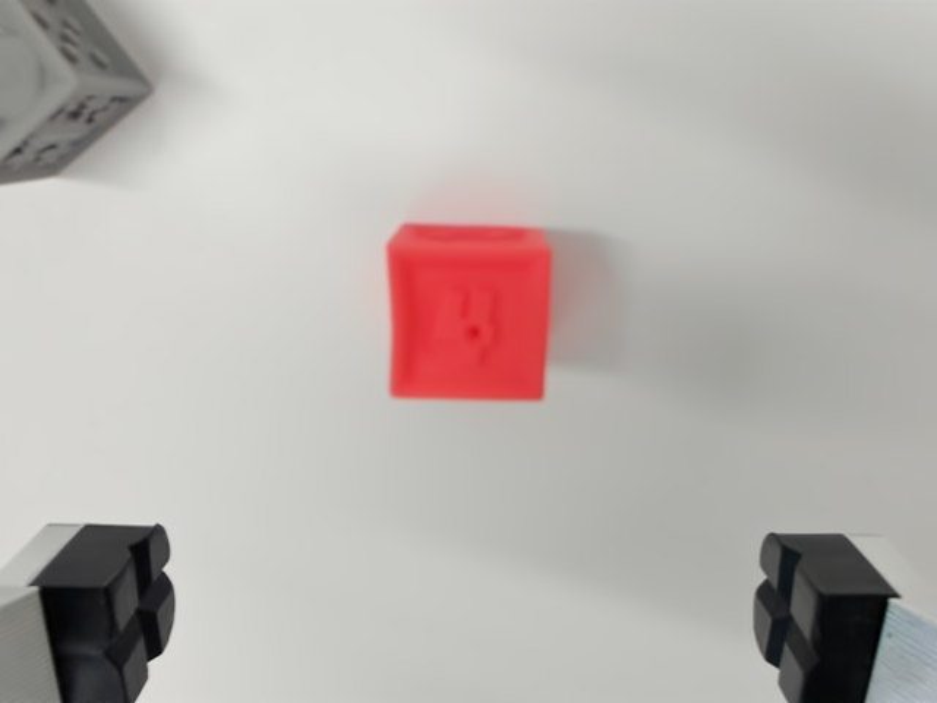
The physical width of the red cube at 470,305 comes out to 52 millimeters.
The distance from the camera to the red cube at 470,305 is 251 millimeters.
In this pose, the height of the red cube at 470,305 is 49 millimeters.
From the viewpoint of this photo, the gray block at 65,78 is 225 millimeters away.
